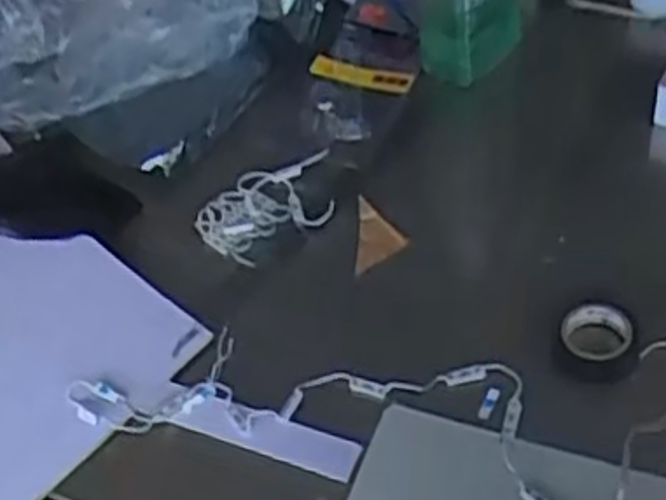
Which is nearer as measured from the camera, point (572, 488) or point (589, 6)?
point (572, 488)

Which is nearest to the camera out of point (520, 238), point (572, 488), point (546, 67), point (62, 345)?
point (572, 488)

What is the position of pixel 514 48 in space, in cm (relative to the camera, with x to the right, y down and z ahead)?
(16.9, -18.8, 97.6)

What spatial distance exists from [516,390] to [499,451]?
0.050 meters

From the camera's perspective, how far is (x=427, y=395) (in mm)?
734

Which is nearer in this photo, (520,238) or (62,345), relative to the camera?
(62,345)

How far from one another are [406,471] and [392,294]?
17.7 centimetres

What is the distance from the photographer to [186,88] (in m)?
0.933

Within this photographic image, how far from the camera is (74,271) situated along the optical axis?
2.711 ft

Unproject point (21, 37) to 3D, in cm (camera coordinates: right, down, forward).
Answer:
(-26.2, -17.9, 88.3)

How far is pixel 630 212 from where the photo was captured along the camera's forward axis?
0.879 metres

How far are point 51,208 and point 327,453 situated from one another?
0.321 metres

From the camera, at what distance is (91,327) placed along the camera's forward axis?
0.783 m

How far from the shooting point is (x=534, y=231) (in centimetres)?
86.0

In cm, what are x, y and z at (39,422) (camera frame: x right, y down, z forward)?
(-21.0, 12.3, 75.1)

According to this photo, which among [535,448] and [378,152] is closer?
[535,448]

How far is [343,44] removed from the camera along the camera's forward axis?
0.970 metres

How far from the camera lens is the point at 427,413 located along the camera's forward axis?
2.387 ft

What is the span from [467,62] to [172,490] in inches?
17.41

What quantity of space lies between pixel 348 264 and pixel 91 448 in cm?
24.5

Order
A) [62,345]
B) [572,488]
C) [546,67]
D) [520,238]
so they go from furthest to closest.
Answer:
[546,67], [520,238], [62,345], [572,488]

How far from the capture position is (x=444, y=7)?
92.0cm

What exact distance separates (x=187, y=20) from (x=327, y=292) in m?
0.304
